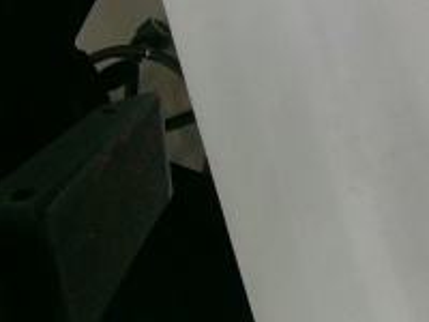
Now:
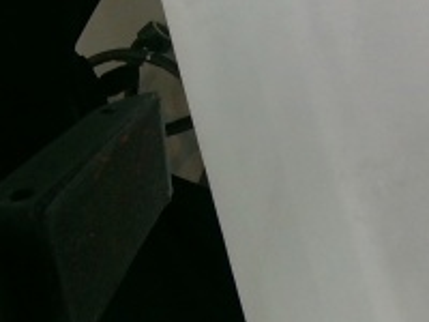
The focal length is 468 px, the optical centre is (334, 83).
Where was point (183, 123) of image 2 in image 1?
[184, 117]
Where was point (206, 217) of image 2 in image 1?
[208, 203]
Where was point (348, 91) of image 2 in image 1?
[339, 68]
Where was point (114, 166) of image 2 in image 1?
on the gripper
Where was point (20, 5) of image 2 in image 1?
out of view
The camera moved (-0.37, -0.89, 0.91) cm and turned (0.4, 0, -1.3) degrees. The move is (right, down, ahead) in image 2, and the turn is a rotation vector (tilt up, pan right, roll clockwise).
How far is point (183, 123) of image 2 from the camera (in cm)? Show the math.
In image 1: (184, 117)
Lens distortion: small
With the camera's turn undone = (184, 117) rotated by (-0.4, 0, 1.3) degrees = (183, 117)
Parallax in y = 117 - 123 = -6 px, too small to triangulate
Depth: about 77.4 cm
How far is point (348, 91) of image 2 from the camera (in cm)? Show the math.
In image 1: (339, 68)
Lens distortion: small
With the camera's turn undone = (339, 68) rotated by (-0.4, 0, 1.3) degrees = (339, 71)
Parallax in y = 71 - 91 = -20 px
Pixels from centre = 71 - 83 = -12 px
Depth = (focal length * move down - pixels from centre * move ahead) / parallax = (468 * (-0.89) - (-12) * 0.91) / (-20) = (-416.52 - (-10.92)) / (-20) = -405.6 / (-20) = 20.3 cm
